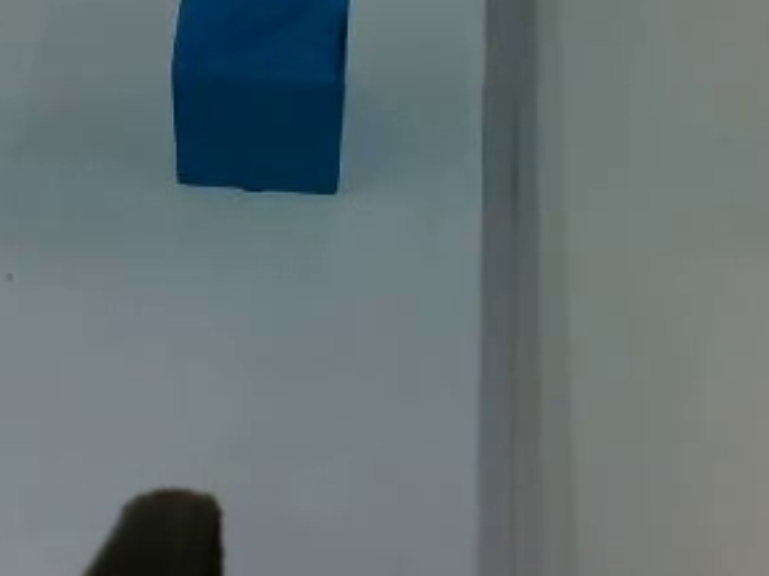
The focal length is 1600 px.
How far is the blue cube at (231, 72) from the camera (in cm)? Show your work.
True span ≈ 4.7 cm
Endpoints: (172, 68), (342, 80)
Apparent span = √((342 − 172)² + (80 − 68)²) = 170 px
Depth = focal length × true span / apparent span = 1600 × 4.7 / 170 = 44.2 cm
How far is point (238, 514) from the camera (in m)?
0.407
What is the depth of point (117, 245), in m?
0.465
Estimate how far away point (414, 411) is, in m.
0.427
